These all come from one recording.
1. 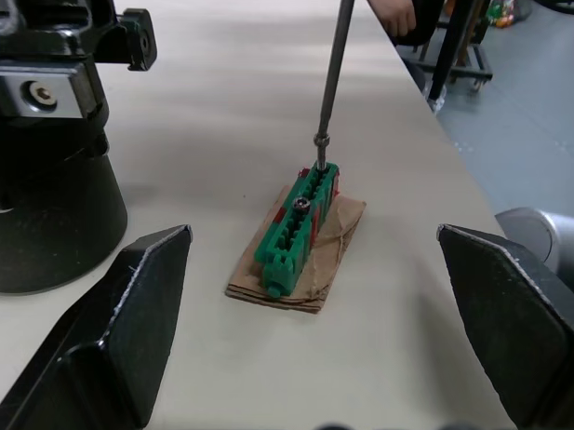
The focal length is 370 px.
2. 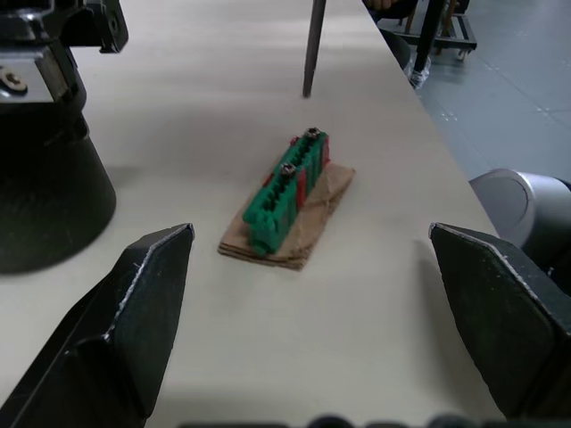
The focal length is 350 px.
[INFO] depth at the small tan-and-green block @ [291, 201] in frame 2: 10.3 centimetres
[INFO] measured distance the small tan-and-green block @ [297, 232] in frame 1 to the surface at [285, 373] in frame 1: 3.6 centimetres
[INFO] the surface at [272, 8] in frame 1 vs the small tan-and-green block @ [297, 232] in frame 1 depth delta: 20.6 centimetres
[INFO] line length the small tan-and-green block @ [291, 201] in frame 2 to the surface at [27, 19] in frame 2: 7.1 centimetres
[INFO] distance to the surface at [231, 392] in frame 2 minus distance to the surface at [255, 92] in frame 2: -9.5 centimetres
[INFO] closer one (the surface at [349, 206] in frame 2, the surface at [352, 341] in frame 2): the surface at [352, 341] in frame 2
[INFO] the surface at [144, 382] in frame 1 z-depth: 6.7 centimetres
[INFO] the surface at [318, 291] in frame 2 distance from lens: 9.9 centimetres
